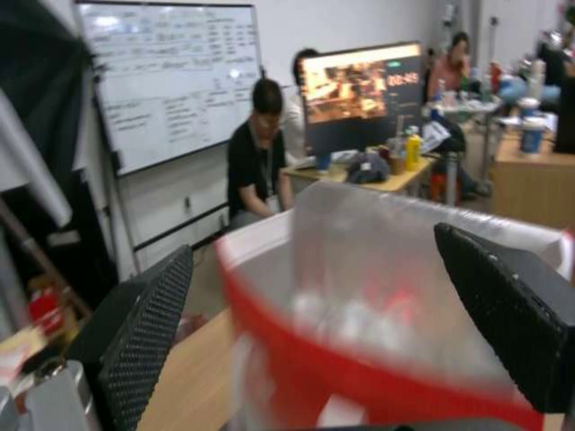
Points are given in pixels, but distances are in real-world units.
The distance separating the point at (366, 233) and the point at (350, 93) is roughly 1.16 m.
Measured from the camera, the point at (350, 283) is 0.45 m away.
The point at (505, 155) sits 1.40 m from the camera.
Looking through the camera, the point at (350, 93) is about 1.45 m away.
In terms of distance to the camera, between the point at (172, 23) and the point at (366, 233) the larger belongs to the point at (172, 23).
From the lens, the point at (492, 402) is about 0.15 m away.
